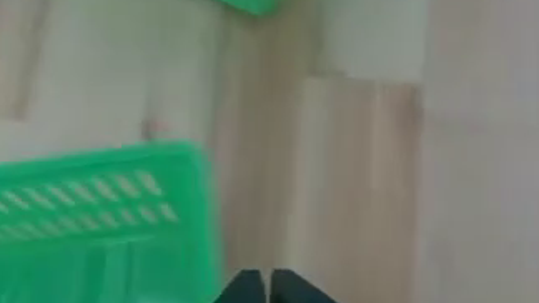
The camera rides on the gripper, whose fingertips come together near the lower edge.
Along the approach direction, how far is the green basket at (x=5, y=283) past the fingertips (inches)? A rough figure will do.
About 3 in.

What's the sideways correction so the jaws line up with the green basket at (x=5, y=283) (inches)? A rough figure will do.
Best guess: 4 in left.

